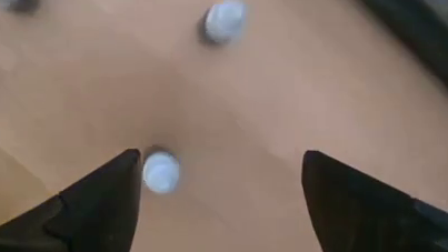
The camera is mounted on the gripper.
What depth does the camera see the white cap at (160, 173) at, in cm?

16.9 cm

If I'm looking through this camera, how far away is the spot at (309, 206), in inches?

4.1 in

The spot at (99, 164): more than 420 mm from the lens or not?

no

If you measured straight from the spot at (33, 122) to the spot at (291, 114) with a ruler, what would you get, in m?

0.144 m

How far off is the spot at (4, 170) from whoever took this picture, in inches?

7.2 in

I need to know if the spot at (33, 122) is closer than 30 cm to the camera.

yes

